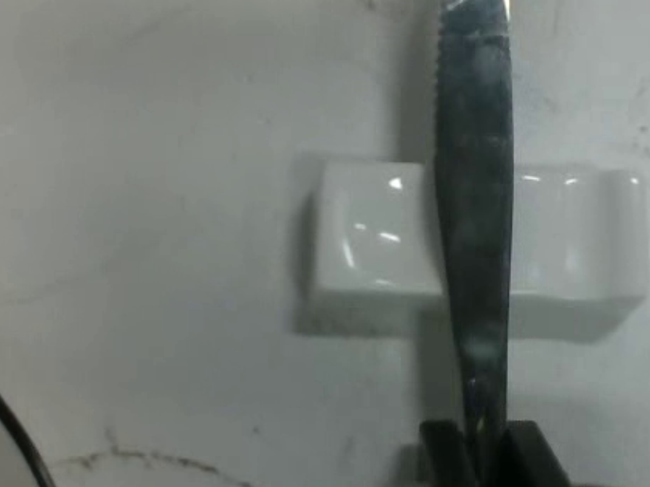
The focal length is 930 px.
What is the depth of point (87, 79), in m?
0.23
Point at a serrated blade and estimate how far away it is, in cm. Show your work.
Position in the image: (472, 167)
Edge pixels: (438, 207), (511, 207)
Size in pixels = 511 - 438 = 73 px
Real size ≈ 1.6 cm
Distance from the camera = focal length * real size / size in pixels = 930 * 1.6 / 73 = 20.4 cm
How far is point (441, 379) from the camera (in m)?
0.22
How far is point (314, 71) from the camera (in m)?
0.23
